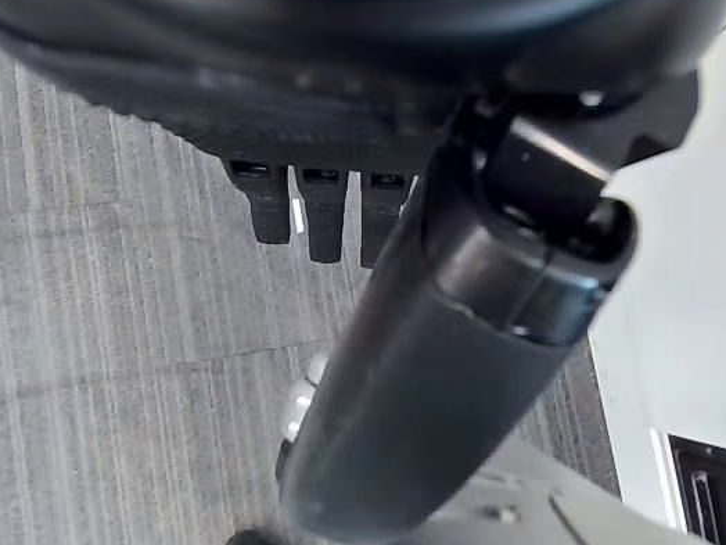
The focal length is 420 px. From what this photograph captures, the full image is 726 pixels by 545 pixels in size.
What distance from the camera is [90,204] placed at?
22.82 inches

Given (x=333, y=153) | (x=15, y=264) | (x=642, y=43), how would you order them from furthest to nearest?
(x=15, y=264), (x=333, y=153), (x=642, y=43)

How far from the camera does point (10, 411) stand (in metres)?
0.55

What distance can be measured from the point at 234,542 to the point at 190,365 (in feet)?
0.77

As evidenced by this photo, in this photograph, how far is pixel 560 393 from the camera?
609 millimetres

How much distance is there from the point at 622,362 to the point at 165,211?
698 millimetres

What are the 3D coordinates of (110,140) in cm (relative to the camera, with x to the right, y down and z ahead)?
(-33.5, -17.5, 58.9)

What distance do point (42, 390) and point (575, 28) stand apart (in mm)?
683

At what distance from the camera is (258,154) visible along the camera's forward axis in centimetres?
9.0

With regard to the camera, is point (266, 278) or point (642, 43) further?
point (266, 278)

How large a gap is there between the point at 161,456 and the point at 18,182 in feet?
1.30

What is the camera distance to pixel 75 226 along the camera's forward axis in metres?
0.57

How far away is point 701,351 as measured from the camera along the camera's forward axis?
0.48 m

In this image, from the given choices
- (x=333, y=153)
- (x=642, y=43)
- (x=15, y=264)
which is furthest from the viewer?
(x=15, y=264)

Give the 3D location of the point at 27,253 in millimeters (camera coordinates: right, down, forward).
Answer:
(-422, -24, 565)

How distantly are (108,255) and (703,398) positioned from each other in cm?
77.7

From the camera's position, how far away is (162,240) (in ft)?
1.93

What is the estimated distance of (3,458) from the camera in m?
0.54

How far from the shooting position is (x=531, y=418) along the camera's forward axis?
0.60 metres

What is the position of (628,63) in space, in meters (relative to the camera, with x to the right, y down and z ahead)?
(0.028, -0.022, 0.043)

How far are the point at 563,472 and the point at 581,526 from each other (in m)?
0.02

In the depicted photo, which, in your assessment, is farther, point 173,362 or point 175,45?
point 173,362

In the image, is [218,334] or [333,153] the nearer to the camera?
[333,153]
